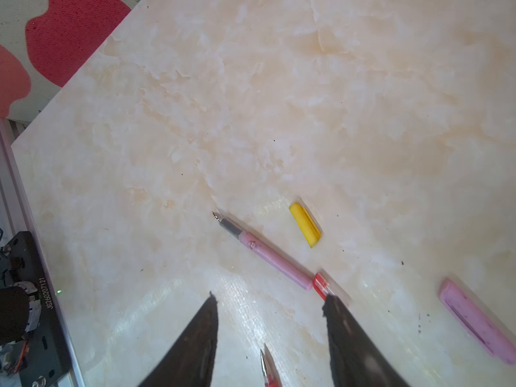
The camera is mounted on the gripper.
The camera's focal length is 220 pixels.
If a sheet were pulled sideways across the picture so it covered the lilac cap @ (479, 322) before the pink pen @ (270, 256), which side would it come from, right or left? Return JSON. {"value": "right"}
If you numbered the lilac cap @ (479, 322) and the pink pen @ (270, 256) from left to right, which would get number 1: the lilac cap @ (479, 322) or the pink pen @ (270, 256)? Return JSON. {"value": "the pink pen"}
